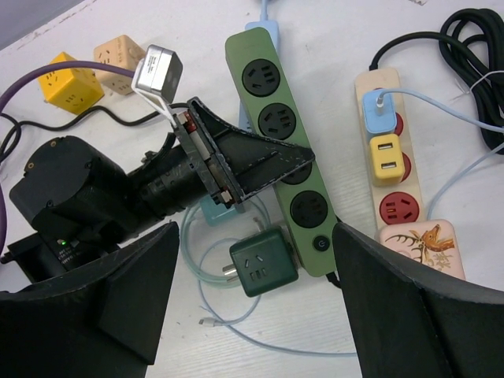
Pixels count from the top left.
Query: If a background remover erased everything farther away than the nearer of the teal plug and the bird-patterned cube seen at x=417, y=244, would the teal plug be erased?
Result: yes
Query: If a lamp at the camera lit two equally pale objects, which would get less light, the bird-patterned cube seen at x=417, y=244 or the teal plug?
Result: the teal plug
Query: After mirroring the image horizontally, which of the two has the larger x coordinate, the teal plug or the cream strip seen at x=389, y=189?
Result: the teal plug
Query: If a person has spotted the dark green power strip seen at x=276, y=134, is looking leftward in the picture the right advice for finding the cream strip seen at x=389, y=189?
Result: no
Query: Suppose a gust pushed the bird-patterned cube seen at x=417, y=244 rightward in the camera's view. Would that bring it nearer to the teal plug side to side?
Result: no
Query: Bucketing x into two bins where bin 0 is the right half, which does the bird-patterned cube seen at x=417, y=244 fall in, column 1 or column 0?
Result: column 0
